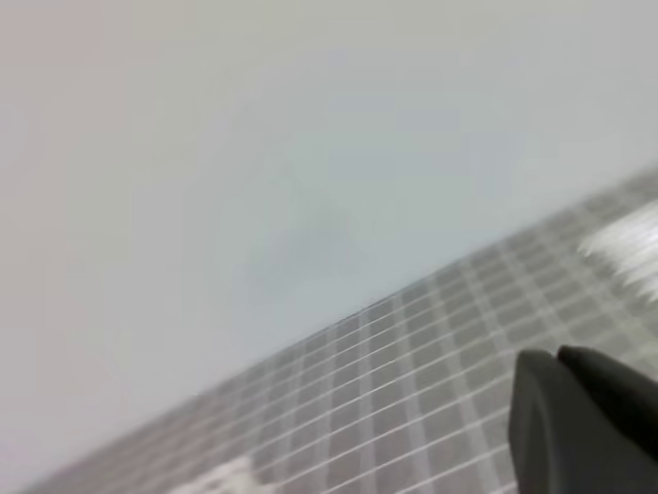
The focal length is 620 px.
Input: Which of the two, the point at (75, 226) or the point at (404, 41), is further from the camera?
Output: point at (75, 226)
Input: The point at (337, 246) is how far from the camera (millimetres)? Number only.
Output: 777
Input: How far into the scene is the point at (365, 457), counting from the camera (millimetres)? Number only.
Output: 520
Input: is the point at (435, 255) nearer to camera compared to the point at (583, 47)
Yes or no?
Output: no
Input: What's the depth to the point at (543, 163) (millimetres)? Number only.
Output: 721
